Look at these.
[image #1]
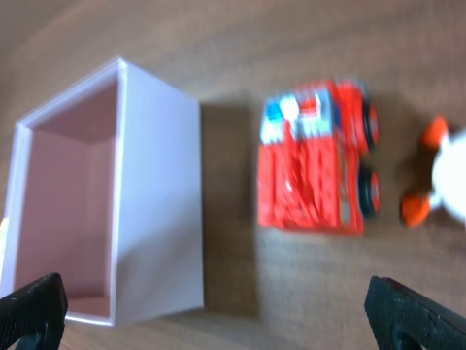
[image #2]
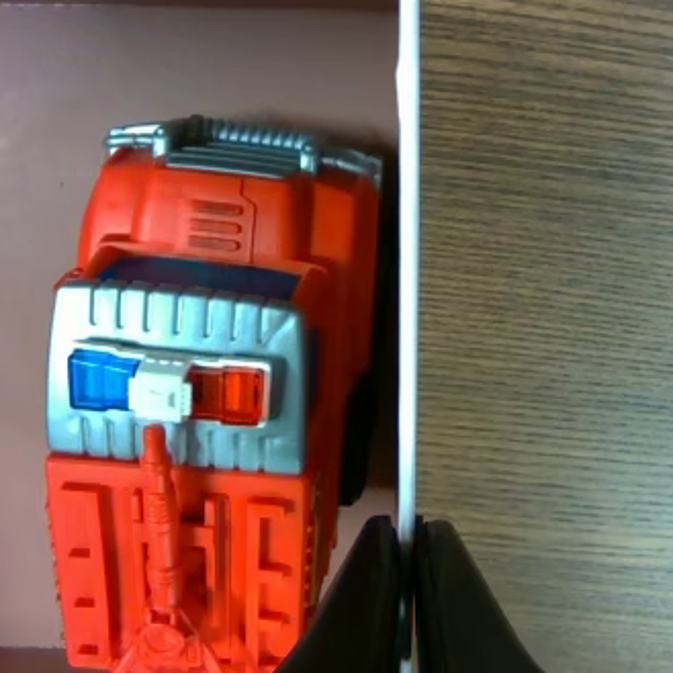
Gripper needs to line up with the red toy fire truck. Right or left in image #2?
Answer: Left.
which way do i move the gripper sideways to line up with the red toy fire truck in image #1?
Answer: Right.
